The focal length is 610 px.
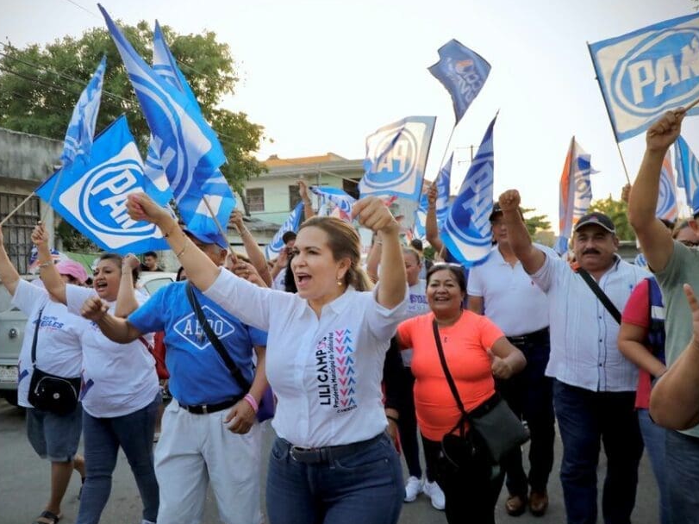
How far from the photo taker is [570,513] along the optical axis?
3.80m

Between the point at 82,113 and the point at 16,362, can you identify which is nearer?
the point at 82,113

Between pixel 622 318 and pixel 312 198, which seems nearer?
pixel 622 318

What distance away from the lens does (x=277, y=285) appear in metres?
6.52

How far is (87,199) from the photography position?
180 inches

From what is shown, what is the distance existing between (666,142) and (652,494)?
3.65m

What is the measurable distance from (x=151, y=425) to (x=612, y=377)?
3000mm

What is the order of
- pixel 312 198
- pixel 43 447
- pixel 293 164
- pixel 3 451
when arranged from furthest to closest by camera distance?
pixel 293 164 → pixel 312 198 → pixel 3 451 → pixel 43 447

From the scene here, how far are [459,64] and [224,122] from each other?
14.0 meters

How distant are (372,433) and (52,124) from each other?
18350 mm

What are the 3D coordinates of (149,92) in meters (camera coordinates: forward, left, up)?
(3.37, 1.12, 0.95)

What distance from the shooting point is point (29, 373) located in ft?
14.8

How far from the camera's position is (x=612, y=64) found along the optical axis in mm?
3704

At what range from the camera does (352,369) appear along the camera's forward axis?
2575mm

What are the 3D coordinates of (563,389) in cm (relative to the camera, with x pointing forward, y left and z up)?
(402, -138, -82)

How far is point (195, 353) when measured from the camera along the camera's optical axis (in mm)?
3348

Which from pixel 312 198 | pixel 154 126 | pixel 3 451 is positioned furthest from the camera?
pixel 312 198

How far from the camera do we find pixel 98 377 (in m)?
3.93

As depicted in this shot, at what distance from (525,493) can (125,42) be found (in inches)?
164

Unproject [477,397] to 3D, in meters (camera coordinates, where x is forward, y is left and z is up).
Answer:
(3.57, -0.73, -0.78)

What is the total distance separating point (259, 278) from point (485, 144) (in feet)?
9.91

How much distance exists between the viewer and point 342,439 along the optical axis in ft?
8.27

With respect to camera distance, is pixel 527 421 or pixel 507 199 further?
pixel 527 421
